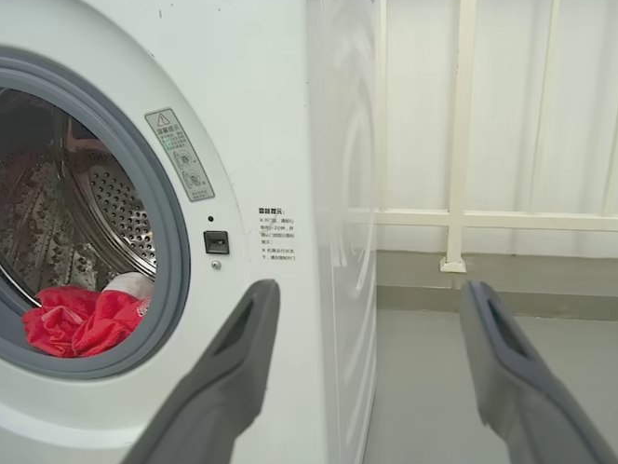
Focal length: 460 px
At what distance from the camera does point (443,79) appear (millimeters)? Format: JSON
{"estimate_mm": 1073}

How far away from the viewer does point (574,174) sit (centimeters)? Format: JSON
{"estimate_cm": 109.8}

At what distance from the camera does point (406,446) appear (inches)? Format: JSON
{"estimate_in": 29.0}

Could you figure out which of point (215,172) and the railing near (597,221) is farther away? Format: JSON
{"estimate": "railing near (597,221)"}

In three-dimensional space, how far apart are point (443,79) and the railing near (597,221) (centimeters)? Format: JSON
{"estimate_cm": 51.8}

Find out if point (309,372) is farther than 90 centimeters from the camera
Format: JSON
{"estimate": false}

